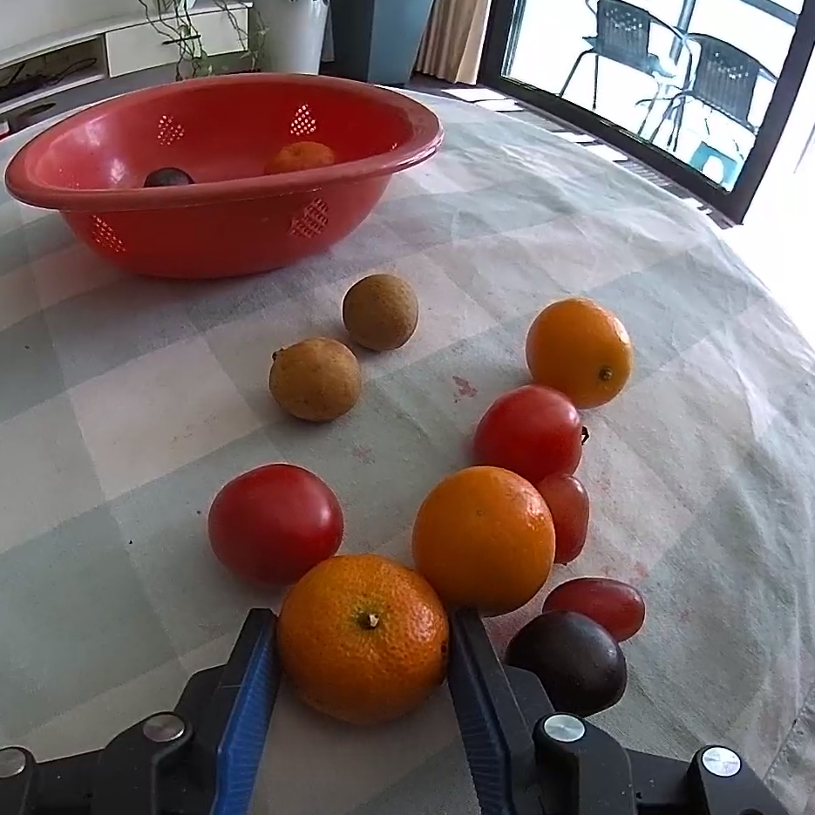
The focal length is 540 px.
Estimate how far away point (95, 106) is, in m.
0.214
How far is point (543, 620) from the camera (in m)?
0.116
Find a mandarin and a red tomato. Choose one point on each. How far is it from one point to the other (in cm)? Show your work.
Mandarin: at (363, 639), depth ≈ 10.4 cm
Red tomato: at (276, 524), depth ≈ 12.0 cm
Offset in the image plane ≈ 2.9 cm
Depth offset = 12.0 − 10.4 = 1.6 cm
Straight-line distance = √(offset in the image plane² + depth offset²) = √(2.9² + 1.6²) = 3.3 cm
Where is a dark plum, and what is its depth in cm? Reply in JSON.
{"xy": [569, 661], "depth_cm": 10.7}
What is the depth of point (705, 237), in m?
0.292
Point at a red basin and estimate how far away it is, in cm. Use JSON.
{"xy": [222, 219], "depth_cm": 16.2}
